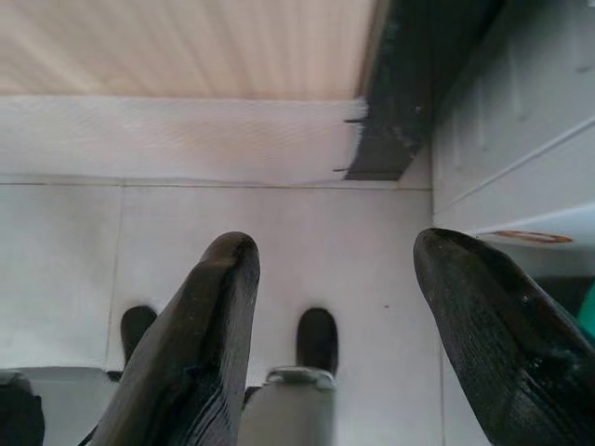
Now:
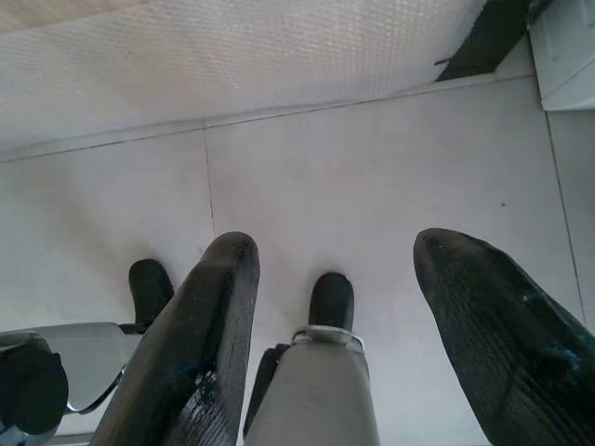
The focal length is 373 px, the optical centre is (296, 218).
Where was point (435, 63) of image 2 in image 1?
[333, 170]
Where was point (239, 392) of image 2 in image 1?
on the gripper
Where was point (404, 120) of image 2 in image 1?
[309, 210]
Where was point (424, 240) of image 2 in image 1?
on the gripper
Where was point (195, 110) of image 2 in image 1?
[116, 168]
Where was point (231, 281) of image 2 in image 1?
on the gripper
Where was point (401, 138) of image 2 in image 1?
[303, 227]
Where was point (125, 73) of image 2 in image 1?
[31, 138]
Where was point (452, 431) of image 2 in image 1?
out of view
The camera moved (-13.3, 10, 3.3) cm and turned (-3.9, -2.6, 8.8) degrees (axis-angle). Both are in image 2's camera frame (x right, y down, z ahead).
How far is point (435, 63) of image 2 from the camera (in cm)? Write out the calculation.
In image 1: (333, 170)
Lens distortion: small
Without the rotation = (333, 170) rotated by (3.9, 2.6, -8.8) degrees = (341, 137)
Disparity in x = 341 - 435 = -94 px
Pixels from centre = 341 - 296 = 45 px
Depth = (focal length · move right - pixels from centre · move ahead) / disparity = (373 · (-13.3) - 45 · 3.3) / (-94) = (-4960.9 - 148.5) / (-94) = -5109.4 / (-94) = 54.4 cm
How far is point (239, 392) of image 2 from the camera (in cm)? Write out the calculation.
In image 1: it moves with the camera, so can't triangulate
Estimated depth ≈ 7.7 cm
